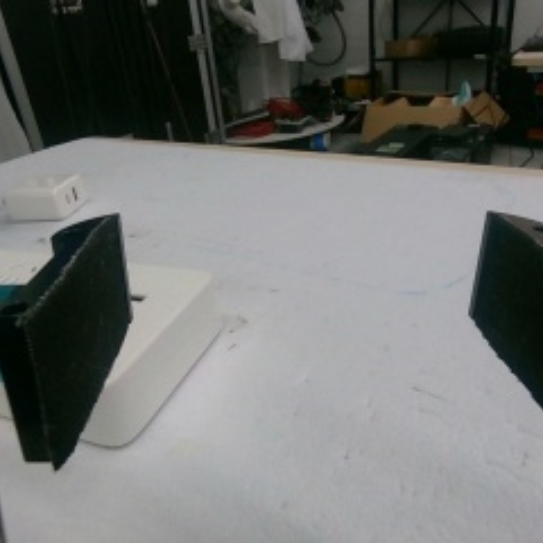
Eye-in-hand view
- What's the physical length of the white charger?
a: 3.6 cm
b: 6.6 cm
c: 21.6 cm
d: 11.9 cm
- b: 6.6 cm
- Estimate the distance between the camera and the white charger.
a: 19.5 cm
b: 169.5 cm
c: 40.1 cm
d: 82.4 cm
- c: 40.1 cm
